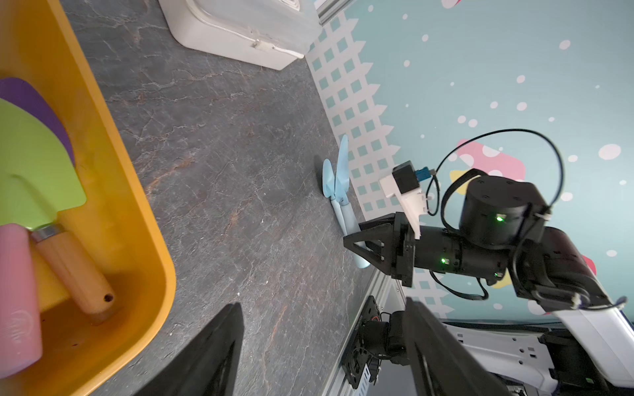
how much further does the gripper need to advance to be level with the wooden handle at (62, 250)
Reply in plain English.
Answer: Along where the gripper points, the separation between its tips and the wooden handle at (62, 250) is 80 mm.
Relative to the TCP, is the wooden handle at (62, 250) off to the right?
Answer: No
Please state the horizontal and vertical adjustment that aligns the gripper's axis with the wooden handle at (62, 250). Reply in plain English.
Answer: The in-plane displacement from the gripper axis to the wooden handle at (62, 250) amounts to 211 mm left and 35 mm down.
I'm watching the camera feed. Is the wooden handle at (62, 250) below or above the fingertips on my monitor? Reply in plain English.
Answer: The wooden handle at (62, 250) appears above the fingertips in the picture.
